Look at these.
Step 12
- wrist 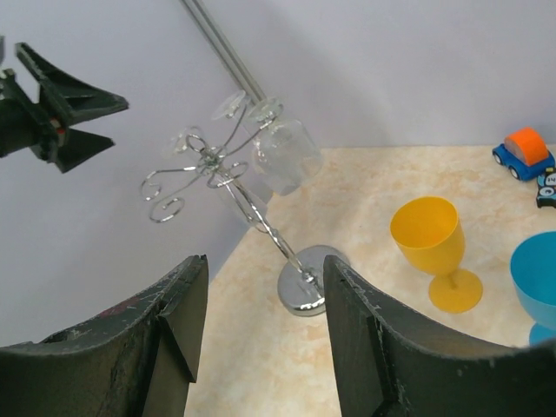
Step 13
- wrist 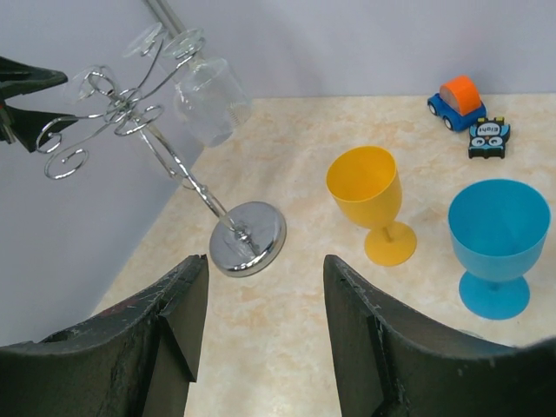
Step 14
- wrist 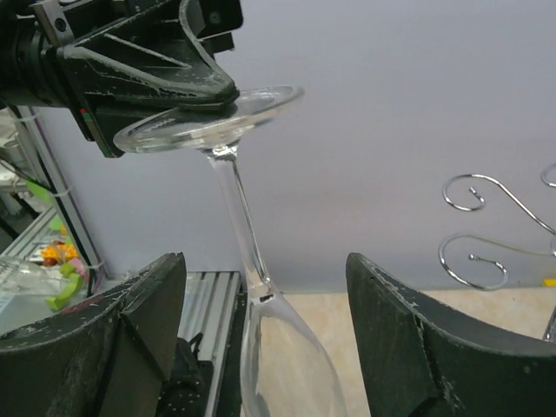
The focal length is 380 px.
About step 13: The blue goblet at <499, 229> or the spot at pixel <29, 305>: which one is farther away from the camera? the spot at pixel <29, 305>
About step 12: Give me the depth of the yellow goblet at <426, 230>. 50.5 cm
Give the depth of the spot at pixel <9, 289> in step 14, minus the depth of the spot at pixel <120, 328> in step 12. 71.2 cm
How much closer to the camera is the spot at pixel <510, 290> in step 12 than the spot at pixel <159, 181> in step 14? 13.5 cm
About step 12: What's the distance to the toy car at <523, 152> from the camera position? 58.6 cm
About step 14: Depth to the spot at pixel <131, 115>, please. 17.7 cm
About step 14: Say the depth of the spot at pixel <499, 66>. 52.1 cm
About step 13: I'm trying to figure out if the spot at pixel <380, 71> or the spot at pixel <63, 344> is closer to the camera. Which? the spot at pixel <63, 344>
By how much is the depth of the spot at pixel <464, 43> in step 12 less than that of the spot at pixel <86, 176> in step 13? 15.5 cm
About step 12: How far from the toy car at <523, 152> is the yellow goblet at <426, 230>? 23.2 cm
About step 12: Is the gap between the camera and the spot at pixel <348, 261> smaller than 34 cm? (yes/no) no
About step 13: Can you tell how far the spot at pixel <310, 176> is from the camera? 70.2 cm
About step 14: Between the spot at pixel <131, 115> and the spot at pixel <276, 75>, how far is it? 39.8 cm
